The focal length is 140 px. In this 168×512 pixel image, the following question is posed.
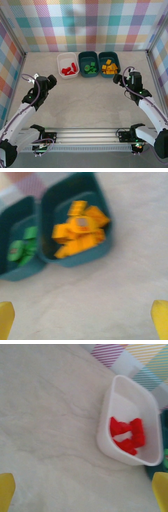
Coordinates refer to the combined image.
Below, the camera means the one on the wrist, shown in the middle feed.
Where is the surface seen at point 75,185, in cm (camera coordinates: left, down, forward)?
(2.4, -19.4, 37.6)

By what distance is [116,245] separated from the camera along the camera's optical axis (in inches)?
11.77

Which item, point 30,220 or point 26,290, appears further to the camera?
point 30,220

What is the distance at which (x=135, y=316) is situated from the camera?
9.07 inches

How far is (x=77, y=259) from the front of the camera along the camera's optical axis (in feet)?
0.904

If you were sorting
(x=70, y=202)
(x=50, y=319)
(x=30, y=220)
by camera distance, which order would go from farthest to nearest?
(x=30, y=220) > (x=70, y=202) > (x=50, y=319)

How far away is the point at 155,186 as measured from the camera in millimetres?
326

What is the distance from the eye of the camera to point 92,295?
0.893 ft

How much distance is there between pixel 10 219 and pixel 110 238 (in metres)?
0.358

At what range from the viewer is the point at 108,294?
10.29 inches

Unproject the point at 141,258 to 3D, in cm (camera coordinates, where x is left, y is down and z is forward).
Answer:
(-11.0, 0.4, 26.8)

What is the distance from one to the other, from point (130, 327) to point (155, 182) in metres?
0.328

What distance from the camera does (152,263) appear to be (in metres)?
0.256

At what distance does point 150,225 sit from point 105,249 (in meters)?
0.109

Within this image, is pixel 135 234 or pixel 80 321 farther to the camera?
pixel 135 234

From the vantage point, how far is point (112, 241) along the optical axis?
0.989 ft

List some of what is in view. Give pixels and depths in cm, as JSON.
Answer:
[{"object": "yellow lego", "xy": [75, 229], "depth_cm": 28.6}]

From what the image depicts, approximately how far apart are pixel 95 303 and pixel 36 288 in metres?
0.153
